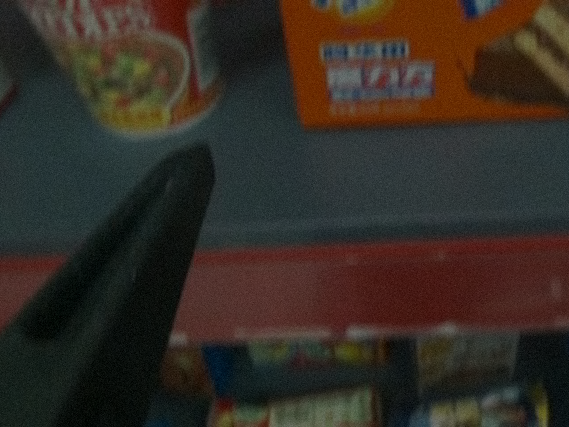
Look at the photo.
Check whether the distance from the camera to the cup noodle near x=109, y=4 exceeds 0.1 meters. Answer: Yes
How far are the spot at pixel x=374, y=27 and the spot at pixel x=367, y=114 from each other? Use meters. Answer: 0.045
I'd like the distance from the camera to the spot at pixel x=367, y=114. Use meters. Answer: 0.272
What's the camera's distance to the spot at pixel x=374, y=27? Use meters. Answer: 0.241
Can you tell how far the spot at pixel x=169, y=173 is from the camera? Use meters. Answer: 0.117
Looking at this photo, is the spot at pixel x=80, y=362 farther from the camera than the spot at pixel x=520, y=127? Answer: No
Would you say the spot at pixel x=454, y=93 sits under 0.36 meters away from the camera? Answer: Yes
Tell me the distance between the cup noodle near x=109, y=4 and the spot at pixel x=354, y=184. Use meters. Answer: 0.121
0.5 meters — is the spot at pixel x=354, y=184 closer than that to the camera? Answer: Yes
